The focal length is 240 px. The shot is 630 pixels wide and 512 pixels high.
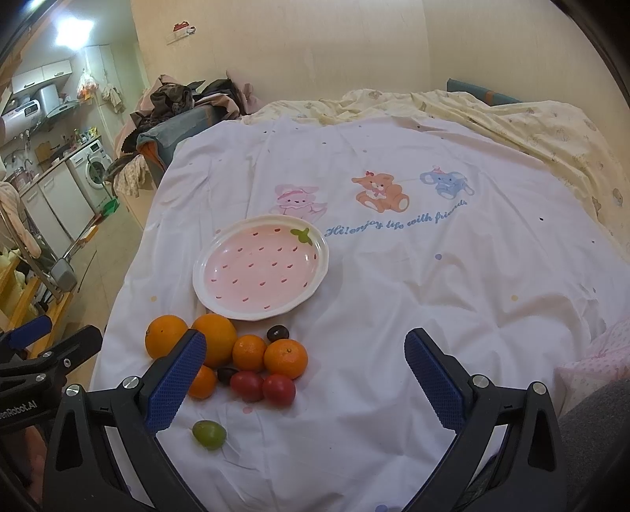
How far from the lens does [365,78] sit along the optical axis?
126.5 cm

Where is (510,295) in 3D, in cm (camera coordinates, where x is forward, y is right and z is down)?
(23.4, 27.0, 4.3)

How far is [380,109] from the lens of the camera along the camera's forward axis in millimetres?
938

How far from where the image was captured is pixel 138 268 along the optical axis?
14.10 inches

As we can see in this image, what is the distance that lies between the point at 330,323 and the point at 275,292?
0.094 metres

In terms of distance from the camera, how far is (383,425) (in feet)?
0.546

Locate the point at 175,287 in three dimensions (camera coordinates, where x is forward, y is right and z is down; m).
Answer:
(0.331, -0.197, 0.038)

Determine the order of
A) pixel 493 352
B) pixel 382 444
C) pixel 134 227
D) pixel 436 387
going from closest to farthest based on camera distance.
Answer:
pixel 436 387 → pixel 382 444 → pixel 493 352 → pixel 134 227

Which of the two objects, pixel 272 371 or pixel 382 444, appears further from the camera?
pixel 272 371

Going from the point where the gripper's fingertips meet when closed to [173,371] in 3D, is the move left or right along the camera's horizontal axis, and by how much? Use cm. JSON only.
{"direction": "left", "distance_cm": 5.1}

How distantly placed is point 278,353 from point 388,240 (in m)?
0.230

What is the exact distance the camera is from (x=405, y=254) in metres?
0.327

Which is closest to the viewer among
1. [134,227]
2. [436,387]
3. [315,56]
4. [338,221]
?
[436,387]

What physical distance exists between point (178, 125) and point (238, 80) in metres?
0.871

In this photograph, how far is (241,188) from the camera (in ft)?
1.699

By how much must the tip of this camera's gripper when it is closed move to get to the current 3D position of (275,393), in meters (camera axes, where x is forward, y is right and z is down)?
(0.066, -0.028, 0.082)

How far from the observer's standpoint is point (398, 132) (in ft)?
2.230

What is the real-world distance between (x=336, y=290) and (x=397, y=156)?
1.420ft

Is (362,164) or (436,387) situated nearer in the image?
(436,387)

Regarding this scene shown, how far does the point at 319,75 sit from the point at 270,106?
0.655m

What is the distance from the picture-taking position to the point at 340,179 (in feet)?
1.622

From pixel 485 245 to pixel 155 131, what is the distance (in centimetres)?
76.6

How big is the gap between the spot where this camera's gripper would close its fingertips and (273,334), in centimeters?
14.8

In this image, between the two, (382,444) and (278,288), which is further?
(278,288)

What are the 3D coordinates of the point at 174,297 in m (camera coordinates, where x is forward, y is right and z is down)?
(0.317, -0.192, 0.052)

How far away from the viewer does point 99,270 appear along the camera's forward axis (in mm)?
1245

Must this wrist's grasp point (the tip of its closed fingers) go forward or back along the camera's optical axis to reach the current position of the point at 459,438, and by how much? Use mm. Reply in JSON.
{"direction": "back", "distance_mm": 88}
